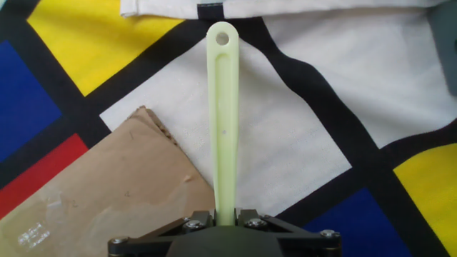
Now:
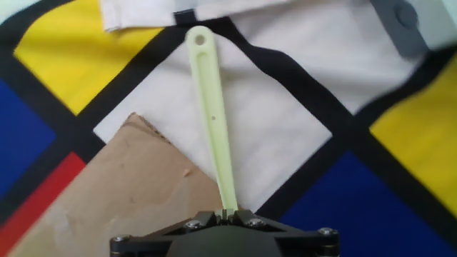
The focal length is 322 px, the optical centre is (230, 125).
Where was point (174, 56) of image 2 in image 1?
[192, 52]
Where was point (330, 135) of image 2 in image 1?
[349, 166]
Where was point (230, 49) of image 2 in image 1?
[254, 54]
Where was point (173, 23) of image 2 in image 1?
[196, 16]
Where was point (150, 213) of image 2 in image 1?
[145, 210]
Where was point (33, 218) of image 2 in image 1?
[30, 192]
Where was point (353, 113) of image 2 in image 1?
[380, 147]
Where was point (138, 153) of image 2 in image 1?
[142, 149]
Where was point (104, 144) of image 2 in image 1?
[109, 132]
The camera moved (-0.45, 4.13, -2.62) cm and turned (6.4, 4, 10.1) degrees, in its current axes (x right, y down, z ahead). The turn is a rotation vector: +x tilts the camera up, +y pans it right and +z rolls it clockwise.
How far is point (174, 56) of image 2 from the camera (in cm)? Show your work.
Same point in image 1: (192, 52)
Lens distortion: small
With the camera's turn undone = (192, 52) rotated by (-6.4, -4, -10.1) degrees = (161, 98)
Shift in y = 98 − 56 = 42 px
Pixels from centre = 98 − 125 = -27 px
Depth = (focal length × move down − pixels from centre × move ahead) ÷ shift = (322 × 4.13 − (-27) × (-2.62)) ÷ 42 = (1329.86 − 70.74) ÷ 42 = 1259.12 ÷ 42 = 30.0 cm
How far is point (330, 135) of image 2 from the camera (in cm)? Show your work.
Same point in image 1: (349, 166)
Lens distortion: small
With the camera's turn undone = (349, 166) rotated by (-6.4, -4, -10.1) degrees = (334, 182)
Shift in y = 182 − 135 = 47 px
Pixels from centre = 182 − 125 = 57 px
Depth = (focal length × move down − pixels from centre × move ahead) ÷ shift = (322 × 4.13 − 57 × (-2.62)) ÷ 47 = (1329.86 − (-149.34)) ÷ 47 = 1479.2 ÷ 47 = 31.5 cm
